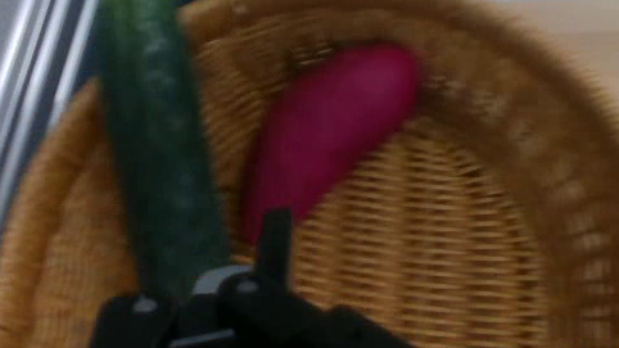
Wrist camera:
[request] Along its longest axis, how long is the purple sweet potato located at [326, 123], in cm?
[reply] Approximately 10.0 cm
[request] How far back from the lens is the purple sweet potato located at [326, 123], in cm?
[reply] Approximately 33.3 cm
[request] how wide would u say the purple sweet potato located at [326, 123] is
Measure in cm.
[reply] Approximately 4.6 cm
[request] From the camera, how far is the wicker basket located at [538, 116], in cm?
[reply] Approximately 32.4 cm
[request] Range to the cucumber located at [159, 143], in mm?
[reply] Approximately 302 mm
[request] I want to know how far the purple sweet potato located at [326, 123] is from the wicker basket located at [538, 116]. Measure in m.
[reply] Approximately 0.089 m
